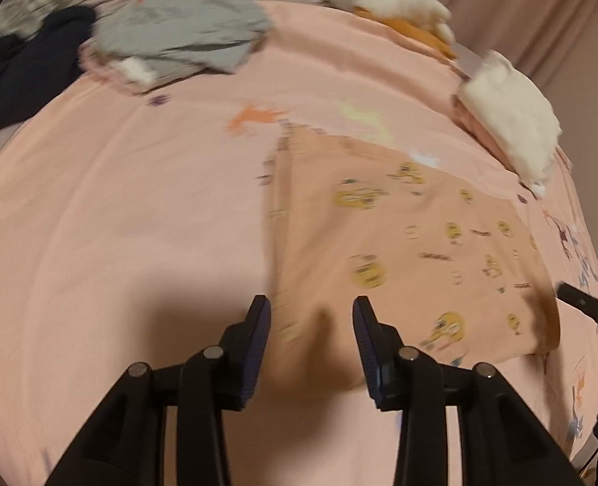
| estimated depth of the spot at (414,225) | 0.230 metres. |
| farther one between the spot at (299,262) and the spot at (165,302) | The spot at (299,262). |
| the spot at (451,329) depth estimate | 0.180 metres. |
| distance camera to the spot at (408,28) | 0.367 metres. |
